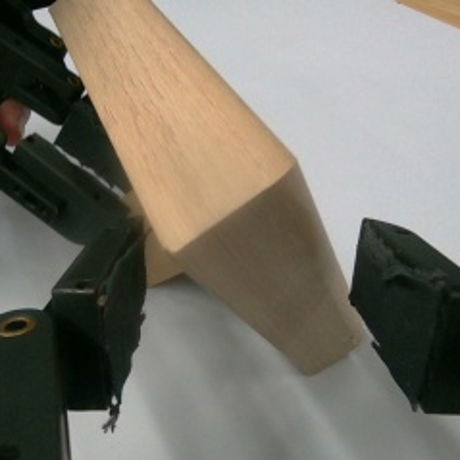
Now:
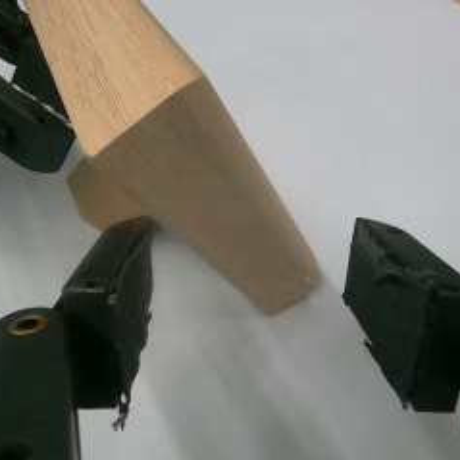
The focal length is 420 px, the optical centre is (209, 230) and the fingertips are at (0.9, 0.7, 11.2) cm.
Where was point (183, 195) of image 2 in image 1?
[256, 279]
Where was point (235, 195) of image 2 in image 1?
[306, 274]
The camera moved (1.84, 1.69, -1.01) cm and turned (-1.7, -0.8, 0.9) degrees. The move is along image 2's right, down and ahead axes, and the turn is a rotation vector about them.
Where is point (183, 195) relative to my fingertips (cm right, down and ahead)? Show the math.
Match in image 1: (256, 279)
Lens distortion: small
Corrected for the turn = (256, 279) rotated by (1.7, 0.8, -0.9) degrees = (262, 266)
Parallax in x = 262 - 183 = 79 px
Pixels from centre = 262 - 209 = 53 px
Depth = (focal length * move right - pixels from centre * move ahead) / parallax = (420 * 1.84 - 53 * (-1.01)) / 79 = (772.8 - (-53.53)) / 79 = 826.33 / 79 = 10.5 cm
Right of the camera = (x - centre x) * depth / focal length = (183 - 209) * 10.5 / 420 = -0.7 cm
Down from the camera = (y - centre y) * depth / focal length = (195 - 230) * 10.5 / 420 = -0.9 cm
Offset = (right, down, depth) - fingertips = (-0.7, -0.9, 10.5) - (0.9, 0.7, 11.2) = (-1.6, -1.6, -0.7) cm
If I closed now, would that point be between the fingertips? maybe
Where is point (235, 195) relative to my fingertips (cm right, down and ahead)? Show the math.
Match in image 1: (306, 274)
Lens distortion: small
Corrected for the turn = (306, 274) rotated by (1.7, 0.8, -0.9) degrees = (313, 260)
Parallax in x = 313 - 235 = 78 px
Pixels from centre = 313 - 209 = 104 px
Depth = (focal length * move right - pixels from centre * move ahead) / parallax = (420 * 1.84 - 104 * (-1.01)) / 78 = (772.8 - (-105.04)) / 78 = 877.84 / 78 = 11.3 cm
Right of the camera = (x - centre x) * depth / focal length = (235 - 209) * 11.3 / 420 = 0.7 cm
Down from the camera = (y - centre y) * depth / focal length = (195 - 230) * 11.3 / 420 = -0.9 cm
Offset = (right, down, depth) - fingertips = (0.7, -0.9, 11.3) - (0.9, 0.7, 11.2) = (-0.2, -1.6, 0.1) cm
If I closed now, would that point be between the fingertips? maybe
